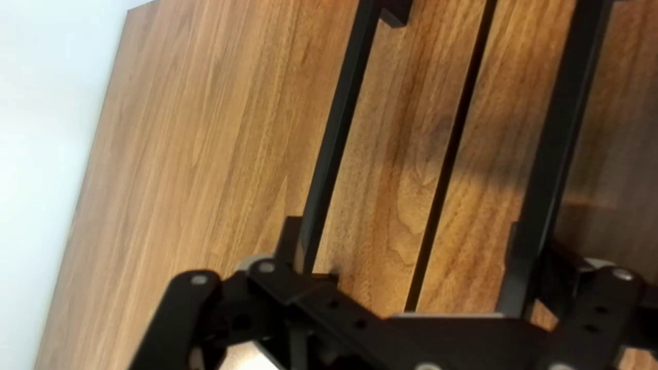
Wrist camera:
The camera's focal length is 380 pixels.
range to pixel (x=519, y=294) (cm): 12.4
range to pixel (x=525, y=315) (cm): 12.3
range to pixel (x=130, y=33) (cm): 56.4
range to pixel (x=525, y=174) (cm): 16.0
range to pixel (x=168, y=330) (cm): 8.8
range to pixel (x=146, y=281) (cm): 38.4
